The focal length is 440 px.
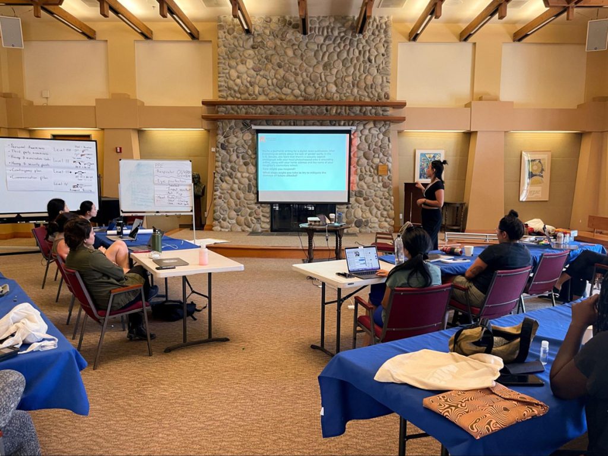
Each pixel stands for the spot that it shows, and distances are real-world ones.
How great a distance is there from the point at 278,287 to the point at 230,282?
28.0 inches

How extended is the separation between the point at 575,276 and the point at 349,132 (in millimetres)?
5717

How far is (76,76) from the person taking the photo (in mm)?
9656

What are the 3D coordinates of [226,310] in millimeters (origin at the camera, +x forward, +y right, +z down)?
(4609, -816, 866)

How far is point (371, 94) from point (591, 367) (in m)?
8.67

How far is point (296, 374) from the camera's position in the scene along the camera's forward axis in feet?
10.3

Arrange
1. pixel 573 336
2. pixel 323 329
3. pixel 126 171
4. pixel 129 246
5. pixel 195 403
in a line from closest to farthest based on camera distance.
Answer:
1. pixel 573 336
2. pixel 195 403
3. pixel 323 329
4. pixel 129 246
5. pixel 126 171

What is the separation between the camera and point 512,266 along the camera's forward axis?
3289 mm

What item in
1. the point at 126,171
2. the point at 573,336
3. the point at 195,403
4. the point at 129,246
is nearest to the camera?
the point at 573,336

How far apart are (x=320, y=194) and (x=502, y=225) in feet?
20.6

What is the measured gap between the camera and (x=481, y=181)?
956cm

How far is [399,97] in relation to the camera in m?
9.72

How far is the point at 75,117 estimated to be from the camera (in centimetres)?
935

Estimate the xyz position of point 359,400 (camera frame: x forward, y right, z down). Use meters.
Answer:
(1.90, 0.24, 0.75)

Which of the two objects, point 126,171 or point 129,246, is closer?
point 129,246

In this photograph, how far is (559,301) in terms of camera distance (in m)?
4.89

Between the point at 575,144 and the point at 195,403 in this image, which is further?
the point at 575,144

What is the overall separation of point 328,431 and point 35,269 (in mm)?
6240

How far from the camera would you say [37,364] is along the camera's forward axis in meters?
1.83

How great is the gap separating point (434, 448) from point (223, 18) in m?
9.24

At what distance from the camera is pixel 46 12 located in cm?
760

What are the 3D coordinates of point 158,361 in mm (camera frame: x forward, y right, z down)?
(3326, -1103, 1017)

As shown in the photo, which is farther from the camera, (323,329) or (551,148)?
(551,148)
